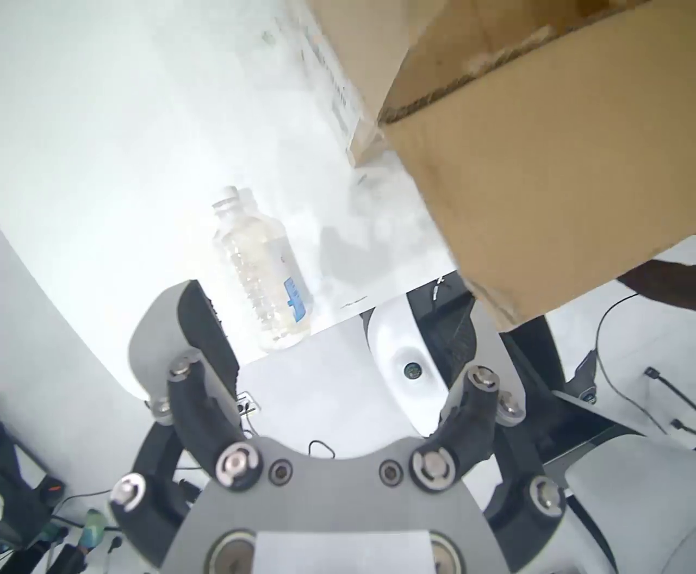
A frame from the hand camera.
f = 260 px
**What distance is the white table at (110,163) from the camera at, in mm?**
Estimated at 273 millimetres.

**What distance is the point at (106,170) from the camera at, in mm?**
Somewhere near 276 millimetres.

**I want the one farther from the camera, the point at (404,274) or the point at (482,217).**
Probably the point at (404,274).

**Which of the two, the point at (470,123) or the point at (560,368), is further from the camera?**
the point at (560,368)

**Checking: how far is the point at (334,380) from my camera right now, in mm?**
Somewhere near 1111 millimetres.

